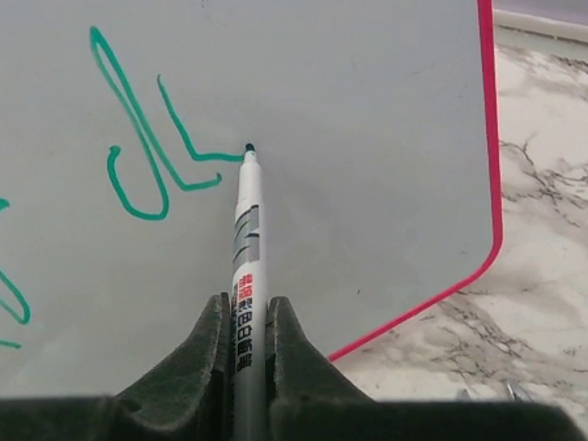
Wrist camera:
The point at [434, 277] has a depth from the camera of 28.7 cm.
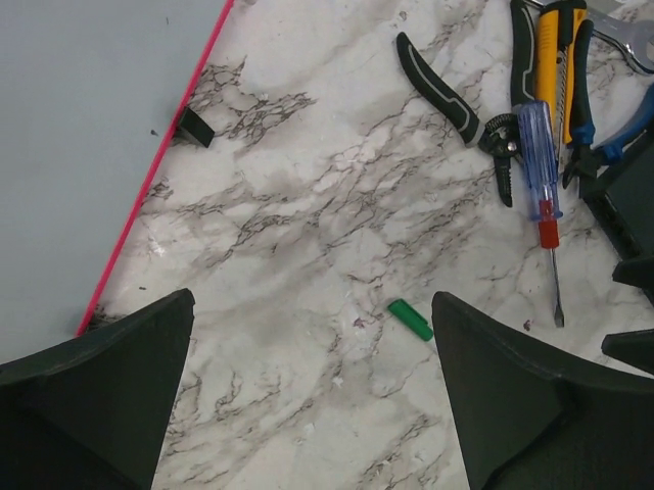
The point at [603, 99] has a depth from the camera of 36.4 cm.
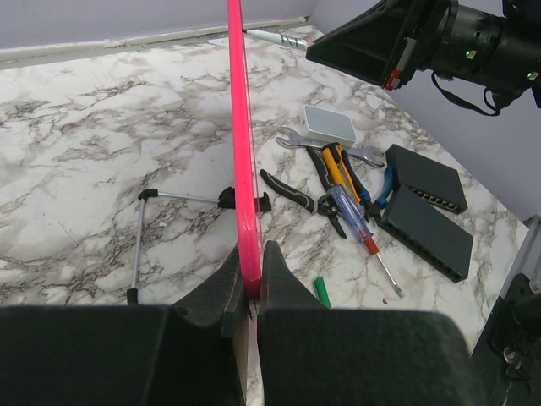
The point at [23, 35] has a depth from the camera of 46.7 cm.
